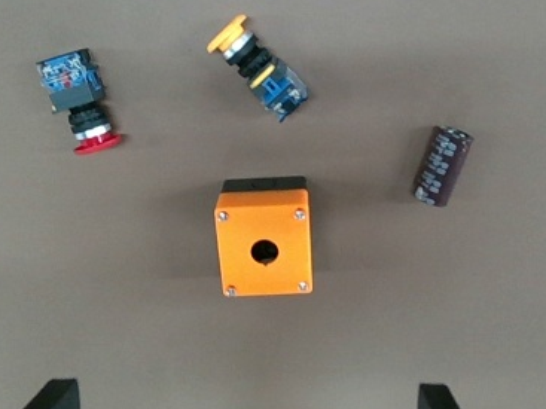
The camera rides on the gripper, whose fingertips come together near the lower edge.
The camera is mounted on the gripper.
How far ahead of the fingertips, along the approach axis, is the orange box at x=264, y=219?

~27.8 cm.

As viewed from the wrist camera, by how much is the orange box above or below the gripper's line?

Up: 0.4 cm.

